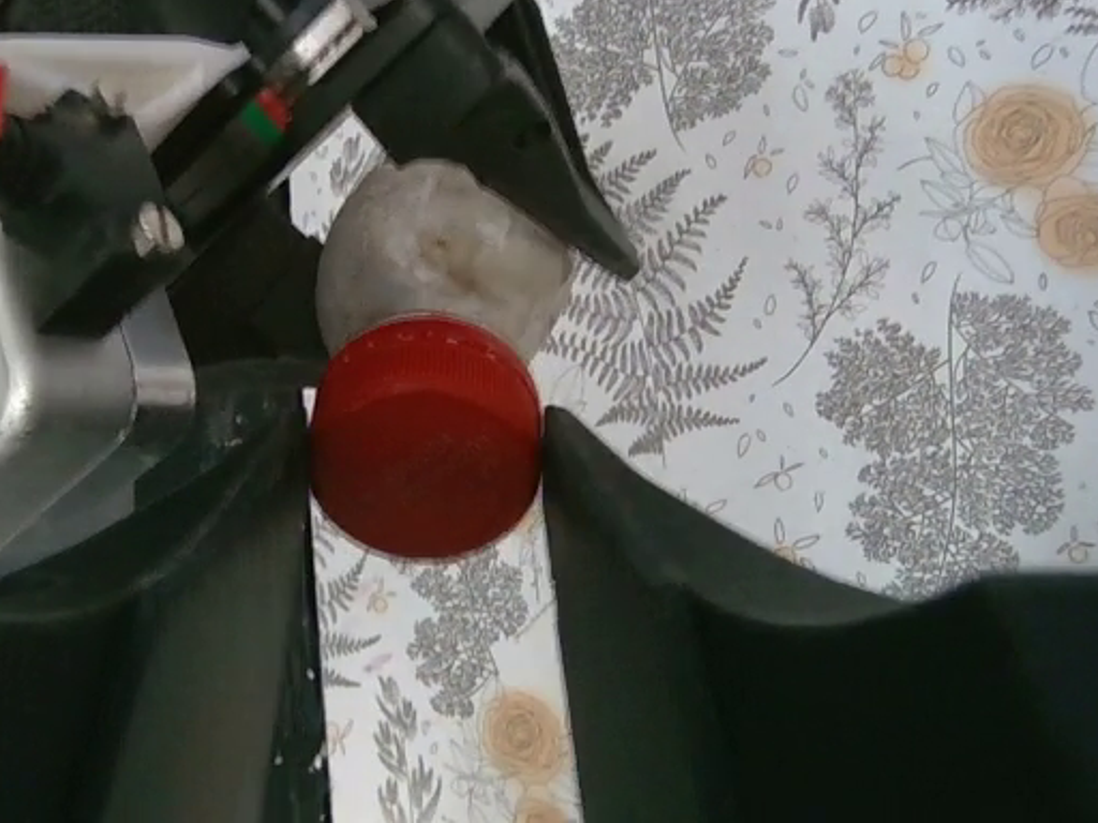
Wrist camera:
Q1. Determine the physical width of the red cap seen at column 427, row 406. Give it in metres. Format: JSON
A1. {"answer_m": 0.035}

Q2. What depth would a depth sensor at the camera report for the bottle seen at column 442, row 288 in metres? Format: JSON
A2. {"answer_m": 0.176}

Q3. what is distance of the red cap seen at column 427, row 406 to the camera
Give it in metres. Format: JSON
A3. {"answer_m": 0.127}

